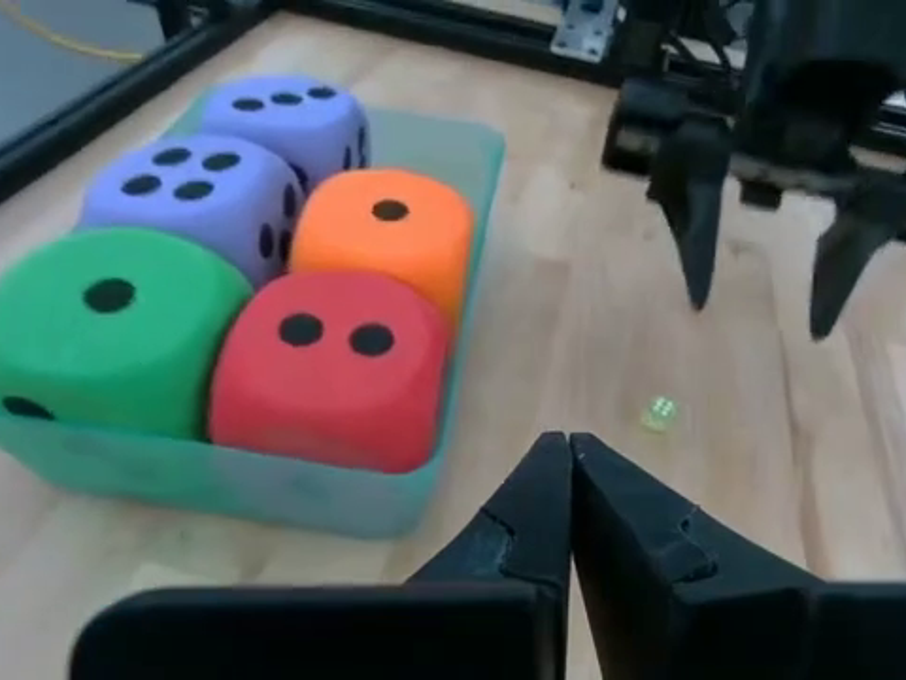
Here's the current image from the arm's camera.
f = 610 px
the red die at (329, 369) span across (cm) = 7.9
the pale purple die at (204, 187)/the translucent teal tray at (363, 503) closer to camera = translucent teal tray
